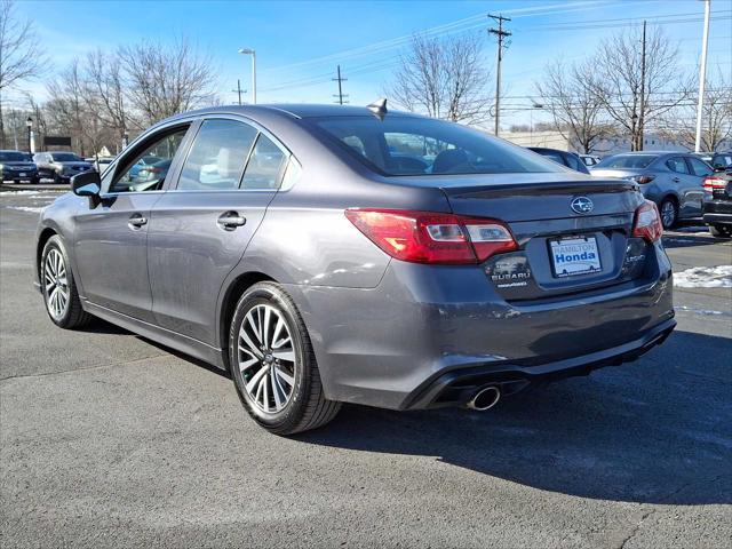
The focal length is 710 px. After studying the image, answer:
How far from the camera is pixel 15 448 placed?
3.33m

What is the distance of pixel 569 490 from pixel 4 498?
2.31m

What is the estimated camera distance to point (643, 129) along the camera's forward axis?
41656 mm

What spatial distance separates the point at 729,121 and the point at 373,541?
158 feet

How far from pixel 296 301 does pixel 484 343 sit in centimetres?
87

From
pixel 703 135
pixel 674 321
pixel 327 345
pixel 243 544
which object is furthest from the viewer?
pixel 703 135

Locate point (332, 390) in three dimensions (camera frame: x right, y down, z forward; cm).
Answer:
(-15, 51, 311)

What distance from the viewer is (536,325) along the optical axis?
2912 millimetres

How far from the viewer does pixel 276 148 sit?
142 inches

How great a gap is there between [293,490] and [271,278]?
99cm

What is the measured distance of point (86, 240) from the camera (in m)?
4.96

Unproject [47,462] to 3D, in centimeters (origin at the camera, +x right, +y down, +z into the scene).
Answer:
(-144, 85, 319)

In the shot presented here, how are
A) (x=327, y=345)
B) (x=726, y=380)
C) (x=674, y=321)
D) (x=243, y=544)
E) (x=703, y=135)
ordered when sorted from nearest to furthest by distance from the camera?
(x=243, y=544) → (x=327, y=345) → (x=674, y=321) → (x=726, y=380) → (x=703, y=135)

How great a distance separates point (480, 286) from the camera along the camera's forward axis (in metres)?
2.82

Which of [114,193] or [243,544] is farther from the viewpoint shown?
[114,193]

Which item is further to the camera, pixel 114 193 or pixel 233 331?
pixel 114 193

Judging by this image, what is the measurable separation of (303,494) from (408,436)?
2.54ft

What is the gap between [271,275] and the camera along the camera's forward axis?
3283 mm

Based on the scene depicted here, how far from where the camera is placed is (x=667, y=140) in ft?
164

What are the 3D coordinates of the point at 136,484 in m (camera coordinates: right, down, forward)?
(-0.97, 0.89, 2.98)

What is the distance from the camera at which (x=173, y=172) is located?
4.29 metres

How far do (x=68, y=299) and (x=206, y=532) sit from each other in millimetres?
3301

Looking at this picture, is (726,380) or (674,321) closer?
(674,321)
